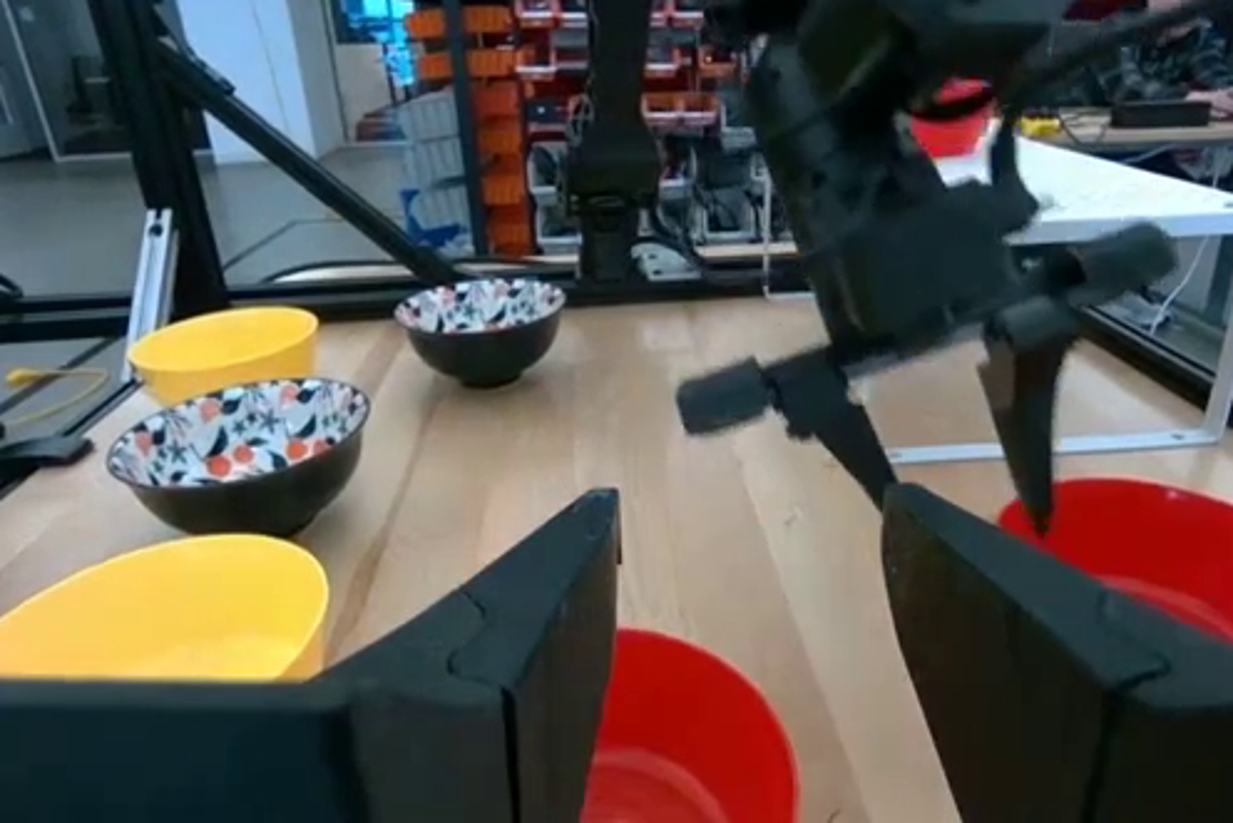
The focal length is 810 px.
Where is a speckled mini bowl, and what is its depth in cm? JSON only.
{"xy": [257, 441], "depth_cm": 44.4}
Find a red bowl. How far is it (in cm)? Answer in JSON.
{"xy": [1174, 548], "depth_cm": 33.5}
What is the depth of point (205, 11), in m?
4.144
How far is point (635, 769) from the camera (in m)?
0.270
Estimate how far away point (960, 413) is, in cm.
51.4
